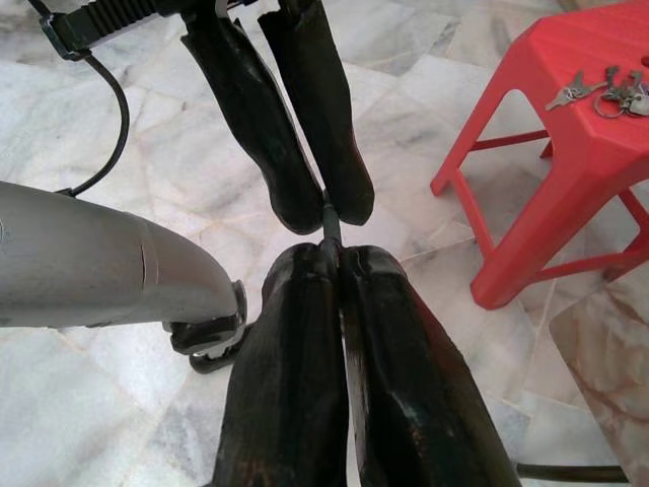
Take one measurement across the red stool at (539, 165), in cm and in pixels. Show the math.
Real size ≈ 43.7 cm
Opposite edges: (539, 20), (539, 280)
Size in the image = 280 - 20 = 260 px
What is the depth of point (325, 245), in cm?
9.8
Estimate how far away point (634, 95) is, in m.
0.515
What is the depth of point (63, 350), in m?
0.840
